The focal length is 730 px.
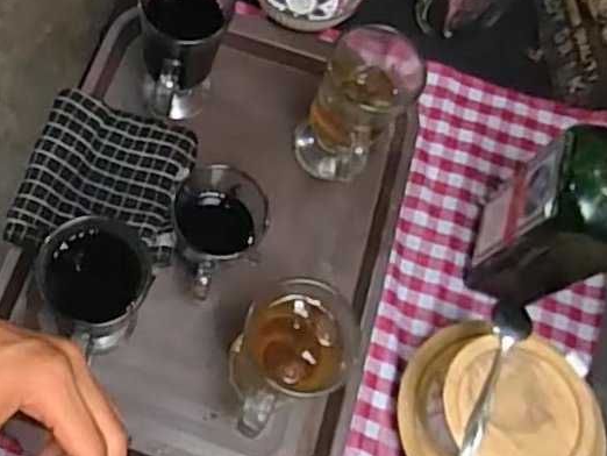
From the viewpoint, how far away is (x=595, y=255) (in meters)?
0.544

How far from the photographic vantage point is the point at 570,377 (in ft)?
1.795

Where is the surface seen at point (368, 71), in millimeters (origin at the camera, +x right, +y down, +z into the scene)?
(49, -125, 589)

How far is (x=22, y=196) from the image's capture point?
0.568m

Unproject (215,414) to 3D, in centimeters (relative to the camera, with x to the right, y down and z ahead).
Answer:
(-7.2, 14.7, 58.6)

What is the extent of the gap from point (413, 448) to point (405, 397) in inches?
1.47

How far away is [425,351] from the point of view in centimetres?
60.9

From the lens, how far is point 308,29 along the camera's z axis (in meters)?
0.689

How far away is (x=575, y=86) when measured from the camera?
71.8cm

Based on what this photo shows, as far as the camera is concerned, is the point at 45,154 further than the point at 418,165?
No

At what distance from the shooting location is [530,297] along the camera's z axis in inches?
25.58

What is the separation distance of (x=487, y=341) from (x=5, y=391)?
13.49 inches

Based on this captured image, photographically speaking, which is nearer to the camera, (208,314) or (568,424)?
(568,424)

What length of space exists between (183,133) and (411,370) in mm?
269

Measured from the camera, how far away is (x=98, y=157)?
0.610 m

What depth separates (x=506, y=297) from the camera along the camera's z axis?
2.183ft

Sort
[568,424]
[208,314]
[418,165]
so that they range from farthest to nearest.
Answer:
[418,165] → [208,314] → [568,424]

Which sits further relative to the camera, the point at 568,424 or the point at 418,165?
the point at 418,165

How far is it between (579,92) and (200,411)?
1.474 ft

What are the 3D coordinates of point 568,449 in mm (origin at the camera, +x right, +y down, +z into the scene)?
(167, 142, 524)

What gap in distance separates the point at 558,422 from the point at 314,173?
0.925 ft

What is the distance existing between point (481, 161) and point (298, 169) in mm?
167

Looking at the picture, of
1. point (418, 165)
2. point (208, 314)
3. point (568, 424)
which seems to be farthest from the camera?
point (418, 165)
